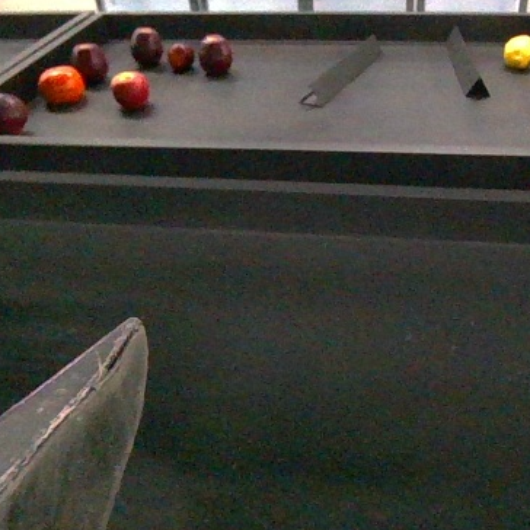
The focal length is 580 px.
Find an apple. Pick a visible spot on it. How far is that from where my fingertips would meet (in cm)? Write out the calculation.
Where the fingertips would meet: at (381, 343), depth ≈ 10.0 cm
Apple: at (130, 86), depth ≈ 107.3 cm
Ahead = object depth - fingertip depth = 107.3 - 10.0 = 97.3 cm
Right of the fingertips ≈ -38.9 cm
Down from the fingertips ≈ -25.8 cm
Distance = √(ahead² + right² + down²) = √(97.3² + (-38.9)² + (-25.8)²) = 107.9 cm
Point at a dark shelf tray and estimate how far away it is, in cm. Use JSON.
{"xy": [386, 363], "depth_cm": 60.2}
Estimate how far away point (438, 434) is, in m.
0.533
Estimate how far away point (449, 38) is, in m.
1.352
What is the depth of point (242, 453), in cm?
52.0
